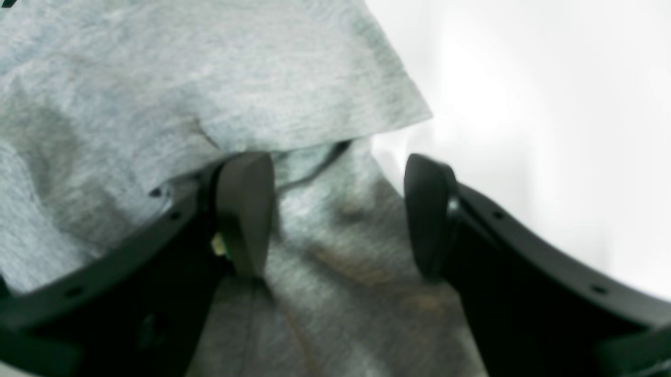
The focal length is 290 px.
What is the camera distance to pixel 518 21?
157mm

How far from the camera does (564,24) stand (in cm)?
15.4

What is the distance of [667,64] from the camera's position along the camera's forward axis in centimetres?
14.6

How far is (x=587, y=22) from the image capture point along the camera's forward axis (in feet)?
0.50

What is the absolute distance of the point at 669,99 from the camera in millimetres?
143
